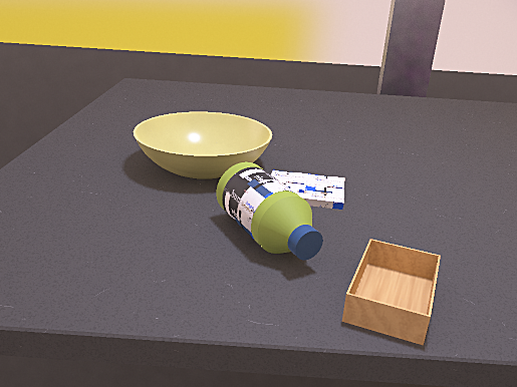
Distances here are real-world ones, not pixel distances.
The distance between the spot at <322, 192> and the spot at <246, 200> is 15 cm.
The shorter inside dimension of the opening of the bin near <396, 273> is 6 cm.
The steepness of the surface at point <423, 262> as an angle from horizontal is 90°.
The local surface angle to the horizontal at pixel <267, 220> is 65°.
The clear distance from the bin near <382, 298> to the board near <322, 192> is 11 cm.
